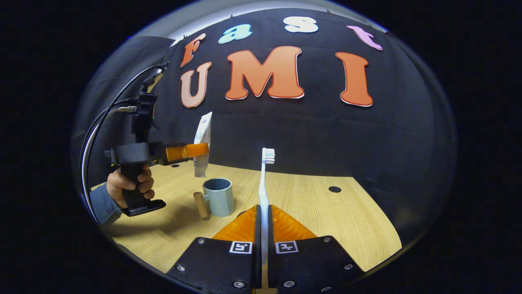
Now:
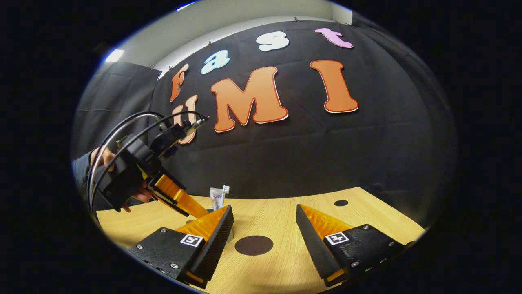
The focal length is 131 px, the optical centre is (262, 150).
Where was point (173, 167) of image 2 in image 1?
[176, 128]
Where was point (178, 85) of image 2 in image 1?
[191, 51]
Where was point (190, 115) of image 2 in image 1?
[200, 80]
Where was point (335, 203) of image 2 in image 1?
[329, 188]
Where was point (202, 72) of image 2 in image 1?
[220, 41]
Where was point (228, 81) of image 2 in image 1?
[247, 53]
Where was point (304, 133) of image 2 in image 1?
[315, 116]
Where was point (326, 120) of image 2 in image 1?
[339, 108]
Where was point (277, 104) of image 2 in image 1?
[295, 83]
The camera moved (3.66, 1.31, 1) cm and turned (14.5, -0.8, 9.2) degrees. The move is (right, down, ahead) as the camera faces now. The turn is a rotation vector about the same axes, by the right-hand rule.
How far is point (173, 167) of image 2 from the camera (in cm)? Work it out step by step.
Same point in image 1: (176, 128)
Lens distortion: too large to triangulate
Depth ≈ 80.1 cm
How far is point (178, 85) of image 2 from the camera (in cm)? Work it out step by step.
Same point in image 1: (191, 51)
Lens distortion: too large to triangulate
Depth ≈ 74.8 cm
